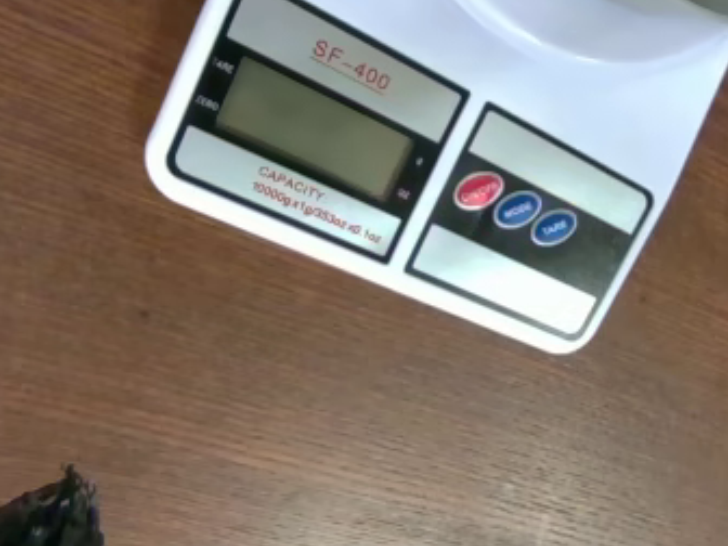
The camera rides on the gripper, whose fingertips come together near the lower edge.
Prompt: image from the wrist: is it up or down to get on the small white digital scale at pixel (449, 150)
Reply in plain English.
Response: Judging by the wrist camera, the tool tip reaches alignment with the small white digital scale at pixel (449, 150) by moving up.

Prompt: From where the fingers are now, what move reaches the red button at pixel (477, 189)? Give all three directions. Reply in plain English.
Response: Your fingertips get to the red button at pixel (477, 189) if you move the hand 1.2 cm to the right, 0.3 cm up and 13.3 cm forward.

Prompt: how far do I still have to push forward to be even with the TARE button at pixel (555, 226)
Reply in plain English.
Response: The fingertips would draw even with the TARE button at pixel (555, 226) after a forward move of 13.9 cm.

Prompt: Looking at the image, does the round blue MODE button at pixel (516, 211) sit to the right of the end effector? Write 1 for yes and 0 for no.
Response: 1

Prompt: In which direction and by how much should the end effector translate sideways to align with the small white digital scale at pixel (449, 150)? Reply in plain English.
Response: Measured sideways from the fingers, the position of the small white digital scale at pixel (449, 150) is 0.4 cm to the right.

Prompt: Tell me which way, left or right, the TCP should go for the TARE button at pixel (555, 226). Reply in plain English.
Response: To line up with the TARE button at pixel (555, 226), the gripper must shift right.

